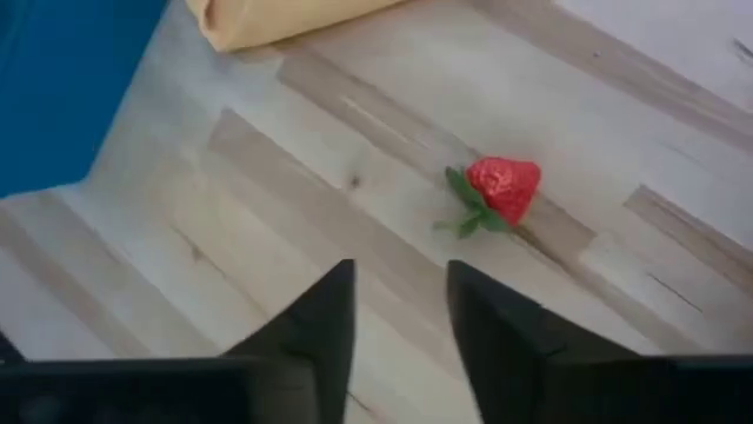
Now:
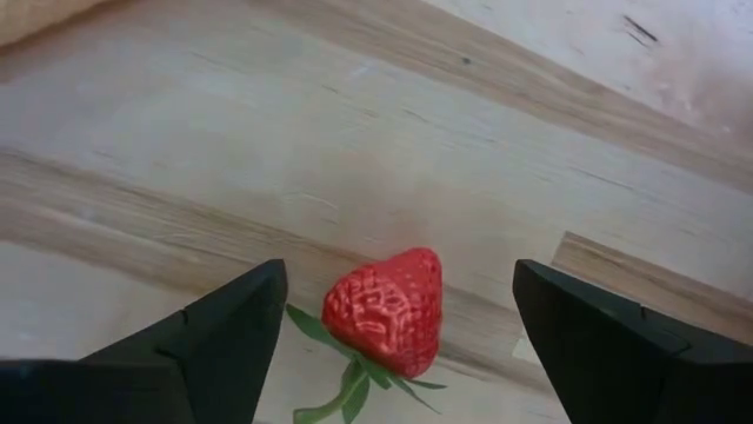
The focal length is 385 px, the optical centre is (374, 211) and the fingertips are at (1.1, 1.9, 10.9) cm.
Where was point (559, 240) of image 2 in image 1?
[634, 189]
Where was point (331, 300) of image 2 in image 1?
[471, 167]
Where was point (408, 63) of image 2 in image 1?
[557, 52]
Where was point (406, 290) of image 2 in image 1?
[513, 171]
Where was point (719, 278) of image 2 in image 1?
out of view
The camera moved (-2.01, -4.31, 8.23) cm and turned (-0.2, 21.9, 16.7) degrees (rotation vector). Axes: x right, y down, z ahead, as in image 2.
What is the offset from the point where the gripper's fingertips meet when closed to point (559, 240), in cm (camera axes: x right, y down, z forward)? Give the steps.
In image 1: (634, 189)
Lens distortion: small
Corrected for the turn = (634, 189) rotated by (0.2, -21.9, -16.7) degrees = (444, 148)
Disparity in x = 444 - 559 = -115 px
Pixels from centre = 444 - 374 = 70 px
Depth = (focal length * move right - pixels from centre * move ahead) / disparity = (385 * (-2.01) - 70 * 8.23) / (-115) = (-773.85 - 576.1) / (-115) = -1349.95 / (-115) = 11.7 cm
Right of the camera = (x - centre x) * depth / focal length = (559 - 374) * 11.7 / 385 = 5.6 cm
Down from the camera = (y - centre y) * depth / focal length = (240 - 211) * 11.7 / 385 = 0.9 cm
Offset = (right, down, depth) - fingertips = (5.6, 0.9, 11.7) - (1.1, 1.9, 10.9) = (4.5, -1.0, 0.8) cm
If I closed now, would that point be between the fingertips? maybe
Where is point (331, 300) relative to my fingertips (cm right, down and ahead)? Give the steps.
In image 1: (471, 167)
Lens distortion: small
Corrected for the turn = (471, 167) rotated by (0.2, -21.9, -16.7) degrees = (307, 162)
Disparity in y = 162 - 300 = -138 px
Pixels from centre = 162 - 211 = -49 px
Depth = (focal length * move down - pixels from centre * move ahead) / disparity = (385 * (-4.31) - (-49) * 8.23) / (-138) = (-1659.35 - (-403.27)) / (-138) = -1256.08 / (-138) = 9.1 cm
Right of the camera = (x - centre x) * depth / focal length = (331 - 374) * 9.1 / 385 = -1.0 cm
Down from the camera = (y - centre y) * depth / focal length = (300 - 211) * 9.1 / 385 = 2.1 cm
Offset = (right, down, depth) - fingertips = (-1.0, 2.1, 9.1) - (1.1, 1.9, 10.9) = (-2.1, 0.2, -1.8) cm
If I closed now, would that point be between the fingertips? maybe
